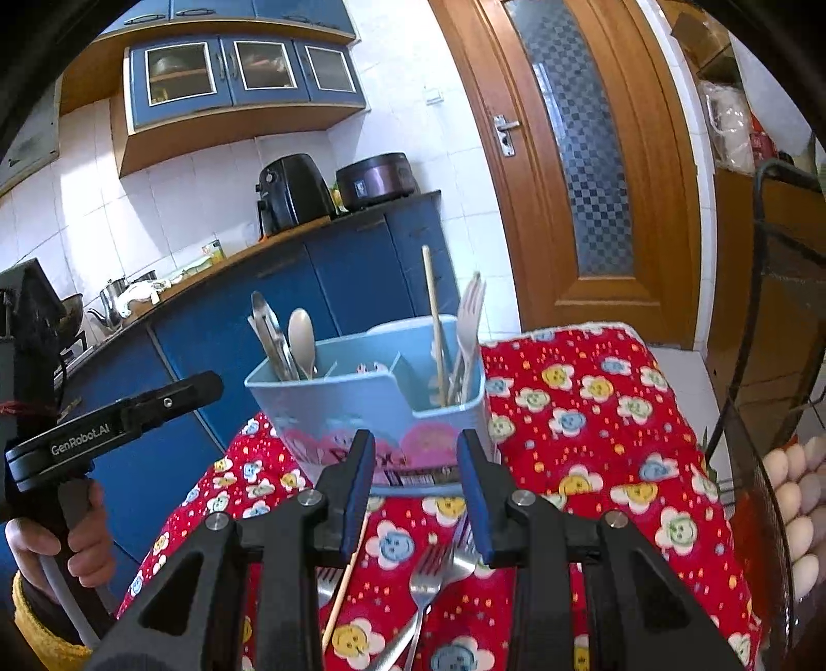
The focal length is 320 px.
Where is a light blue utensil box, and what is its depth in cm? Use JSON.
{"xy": [316, 415], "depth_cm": 22.5}
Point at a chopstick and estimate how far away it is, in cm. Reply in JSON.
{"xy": [342, 595], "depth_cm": 18.2}
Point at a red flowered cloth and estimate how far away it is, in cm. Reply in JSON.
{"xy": [589, 429], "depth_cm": 26.5}
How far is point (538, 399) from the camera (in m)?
0.327
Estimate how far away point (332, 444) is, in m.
0.234
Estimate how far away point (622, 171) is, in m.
0.840
